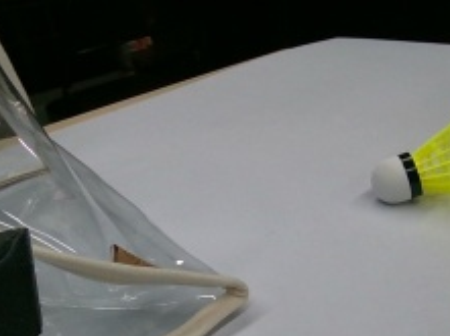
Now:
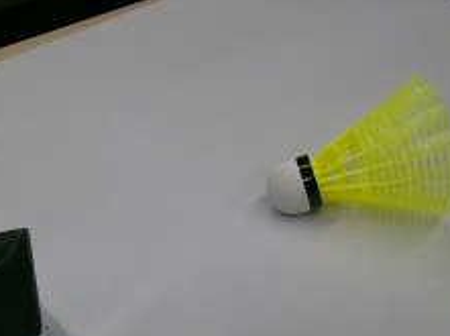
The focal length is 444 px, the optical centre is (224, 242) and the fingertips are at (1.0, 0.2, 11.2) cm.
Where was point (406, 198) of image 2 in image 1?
out of view
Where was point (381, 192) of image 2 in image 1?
out of view
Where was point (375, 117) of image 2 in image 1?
out of view
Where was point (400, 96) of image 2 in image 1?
out of view
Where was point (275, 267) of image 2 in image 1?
[385, 240]
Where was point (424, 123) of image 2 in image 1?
out of view
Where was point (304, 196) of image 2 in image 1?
[406, 184]
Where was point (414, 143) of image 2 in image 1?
out of view
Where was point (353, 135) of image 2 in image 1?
[449, 132]
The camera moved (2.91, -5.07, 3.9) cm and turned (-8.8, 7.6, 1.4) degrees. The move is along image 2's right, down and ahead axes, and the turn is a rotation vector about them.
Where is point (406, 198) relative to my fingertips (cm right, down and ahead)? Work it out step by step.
Same point in image 1: out of view, so can't triangulate
Depth by eye ≈ 19.8 cm
Right of the camera = (x − centre x) × depth / focal length = (406 − 224) × 19.8 / 444 = 8.1 cm
Down from the camera = (y − centre y) × depth / focal length = (198 − 242) × 19.8 / 444 = -2.0 cm
From the fingertips = (right, down, depth) − fingertips = (8.1, -2.0, 19.8) − (1.0, 0.2, 11.2) = (7.1, -2.2, 8.6) cm
If I closed now, would that point be between the fingertips? no
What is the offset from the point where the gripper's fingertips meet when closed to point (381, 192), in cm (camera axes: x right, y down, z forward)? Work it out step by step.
Same point in image 1: out of view, so can't triangulate
Depth by eye ≈ 20.0 cm
Right of the camera = (x − centre x) × depth / focal length = (381 − 224) × 20.0 / 444 = 7.1 cm
Down from the camera = (y − centre y) × depth / focal length = (192 − 242) × 20.0 / 444 = -2.3 cm
From the fingertips = (right, down, depth) − fingertips = (7.1, -2.3, 20.0) − (1.0, 0.2, 11.2) = (6.1, -2.5, 8.8) cm
If I closed now, would that point be between the fingertips? no
